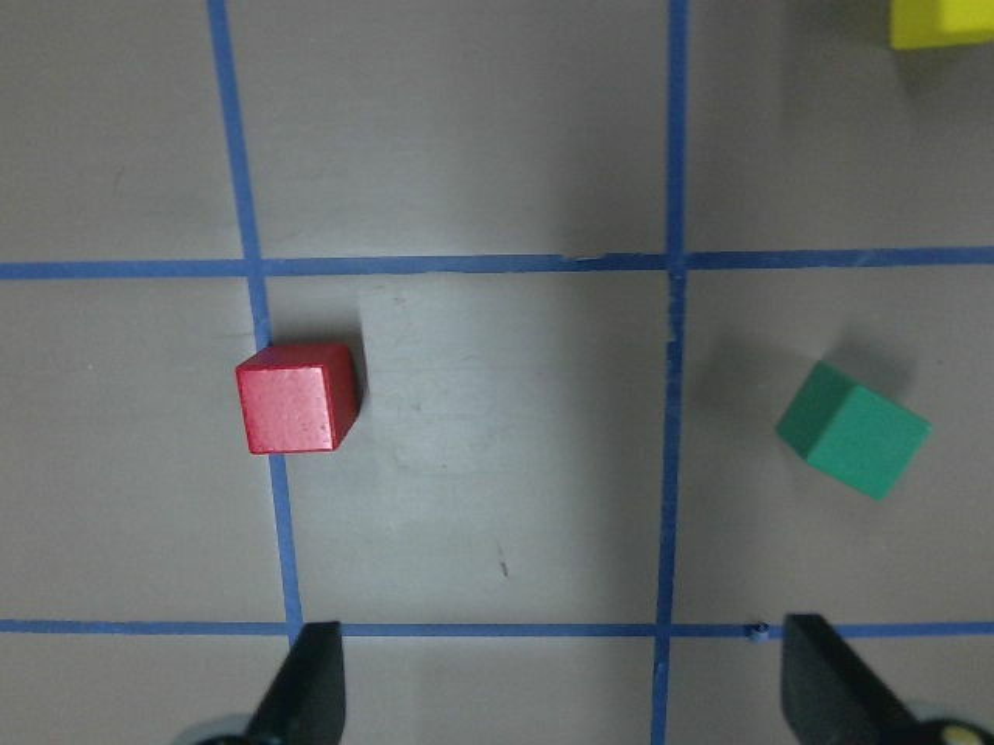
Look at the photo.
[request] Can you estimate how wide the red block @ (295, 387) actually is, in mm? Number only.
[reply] 64
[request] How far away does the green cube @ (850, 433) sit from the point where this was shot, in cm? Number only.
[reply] 37.4
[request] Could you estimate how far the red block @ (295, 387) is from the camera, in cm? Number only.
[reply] 37.8
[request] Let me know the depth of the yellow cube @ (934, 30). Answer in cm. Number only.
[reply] 33.2
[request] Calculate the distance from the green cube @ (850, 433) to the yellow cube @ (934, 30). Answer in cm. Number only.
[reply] 19.6
